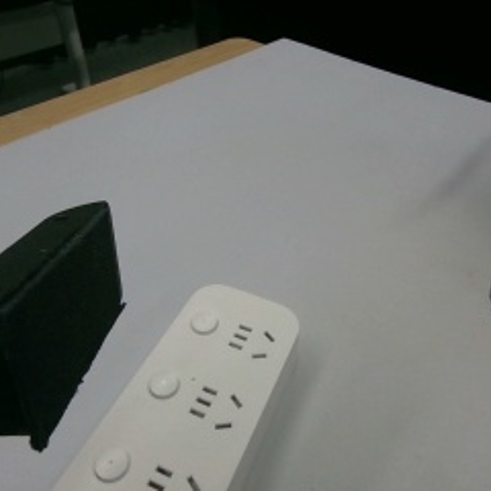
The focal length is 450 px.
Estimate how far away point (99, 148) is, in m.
0.45
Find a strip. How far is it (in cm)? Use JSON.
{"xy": [189, 393], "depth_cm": 22.1}
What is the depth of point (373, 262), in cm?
33.9
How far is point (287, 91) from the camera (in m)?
0.57
